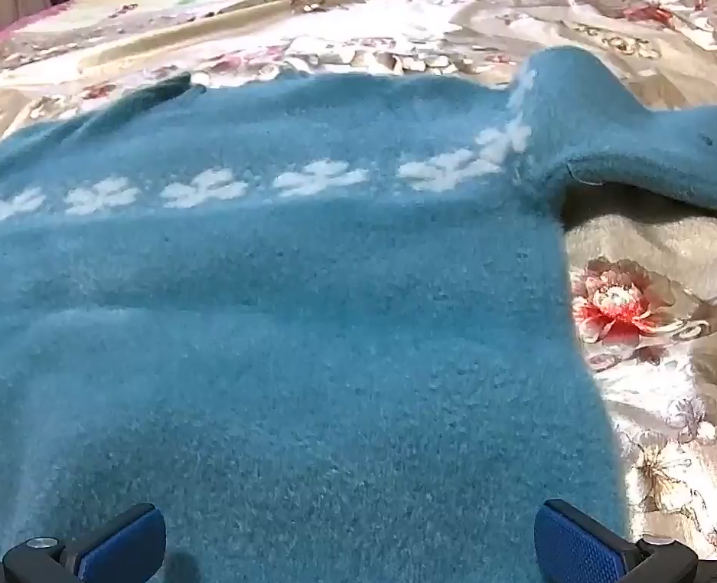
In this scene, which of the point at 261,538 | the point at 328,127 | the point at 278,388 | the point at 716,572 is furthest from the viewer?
the point at 328,127

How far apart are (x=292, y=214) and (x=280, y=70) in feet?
0.884

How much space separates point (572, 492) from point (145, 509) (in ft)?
0.378

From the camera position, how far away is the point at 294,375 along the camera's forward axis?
0.636ft

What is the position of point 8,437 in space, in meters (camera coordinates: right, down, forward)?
(-0.128, 0.049, 0.176)

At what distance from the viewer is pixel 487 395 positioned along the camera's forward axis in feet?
0.591

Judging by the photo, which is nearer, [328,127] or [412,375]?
[412,375]

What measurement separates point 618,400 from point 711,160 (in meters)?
0.197

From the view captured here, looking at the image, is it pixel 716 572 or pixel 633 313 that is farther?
pixel 633 313

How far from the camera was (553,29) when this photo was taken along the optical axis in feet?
1.954

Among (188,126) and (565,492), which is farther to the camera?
(188,126)

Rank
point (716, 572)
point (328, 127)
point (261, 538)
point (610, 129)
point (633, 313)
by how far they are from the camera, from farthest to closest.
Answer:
1. point (328, 127)
2. point (610, 129)
3. point (633, 313)
4. point (261, 538)
5. point (716, 572)

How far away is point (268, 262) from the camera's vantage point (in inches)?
10.17

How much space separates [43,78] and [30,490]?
622 mm

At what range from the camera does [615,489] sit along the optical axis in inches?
5.82

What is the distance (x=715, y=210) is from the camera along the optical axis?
10.98 inches

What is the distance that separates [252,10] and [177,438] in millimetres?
701

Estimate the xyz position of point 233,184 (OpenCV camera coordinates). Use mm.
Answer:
(-74, -65, 333)

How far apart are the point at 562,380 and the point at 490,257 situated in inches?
3.35

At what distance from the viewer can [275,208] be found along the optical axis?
0.293m

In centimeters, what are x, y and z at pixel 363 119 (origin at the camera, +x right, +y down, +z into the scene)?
(0.4, -11.6, 37.4)

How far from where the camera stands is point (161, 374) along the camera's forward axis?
0.635 ft

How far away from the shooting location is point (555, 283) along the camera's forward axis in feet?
0.798
